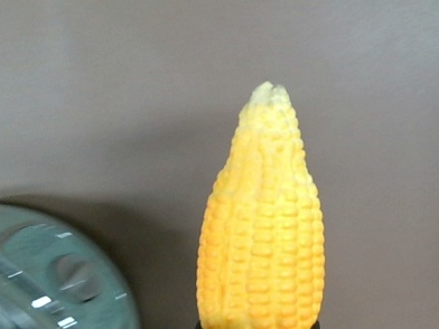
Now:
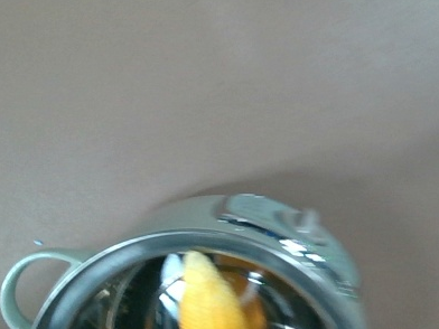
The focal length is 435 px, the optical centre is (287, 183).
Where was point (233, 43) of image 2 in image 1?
[89, 70]
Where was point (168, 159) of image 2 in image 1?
[0, 159]
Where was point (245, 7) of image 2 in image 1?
[110, 40]
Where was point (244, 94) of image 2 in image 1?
[88, 123]
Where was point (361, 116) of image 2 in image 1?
[194, 179]
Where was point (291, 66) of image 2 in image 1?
[140, 112]
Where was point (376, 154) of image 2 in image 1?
[199, 217]
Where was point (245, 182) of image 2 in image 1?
[70, 204]
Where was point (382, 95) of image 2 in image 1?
[219, 166]
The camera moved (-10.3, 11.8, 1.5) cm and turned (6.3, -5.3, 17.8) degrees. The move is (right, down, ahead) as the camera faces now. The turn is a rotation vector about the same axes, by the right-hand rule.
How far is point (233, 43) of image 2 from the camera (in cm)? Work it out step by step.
Same point in image 1: (89, 70)
Lens distortion: small
With the camera's turn undone = (89, 70) rotated by (-6.3, 5.3, -17.8) degrees = (121, 178)
Disparity in y = 178 - 43 = 135 px
Pixels from centre = 178 - 183 = -5 px
Depth = (focal length * move down - pixels from centre * move ahead) / disparity = (435 * 11.8 - (-5) * 1.5) / 135 = (5133 - (-7.5)) / 135 = 5140.5 / 135 = 38.1 cm
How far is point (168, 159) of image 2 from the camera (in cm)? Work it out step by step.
Same point in image 1: (0, 159)
Lens distortion: small
With the camera's turn undone = (0, 159) rotated by (-6.3, 5.3, -17.8) degrees = (65, 285)
Disparity in y = 285 - 159 = 126 px
Pixels from centre = 285 - 183 = 102 px
Depth = (focal length * move down - pixels from centre * move ahead) / disparity = (435 * 11.8 - 102 * 1.5) / 126 = (5133 - 153) / 126 = 4980 / 126 = 39.5 cm
